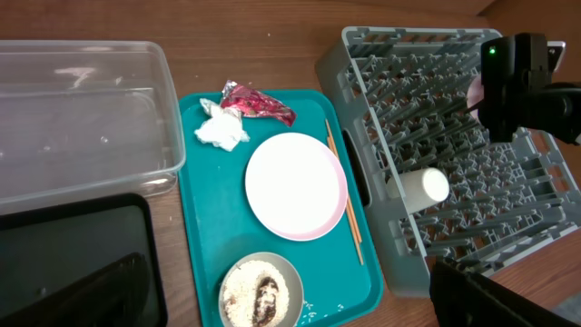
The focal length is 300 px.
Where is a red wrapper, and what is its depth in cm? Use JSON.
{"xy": [257, 104], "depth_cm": 51.3}
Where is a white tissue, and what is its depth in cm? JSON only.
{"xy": [221, 132], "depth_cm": 47.1}
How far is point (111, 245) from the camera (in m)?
0.396
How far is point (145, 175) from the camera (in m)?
0.343
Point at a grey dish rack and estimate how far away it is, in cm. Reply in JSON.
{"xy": [396, 73], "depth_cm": 65.9}
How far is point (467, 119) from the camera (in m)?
0.702
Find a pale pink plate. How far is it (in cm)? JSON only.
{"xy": [295, 173], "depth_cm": 52.4}
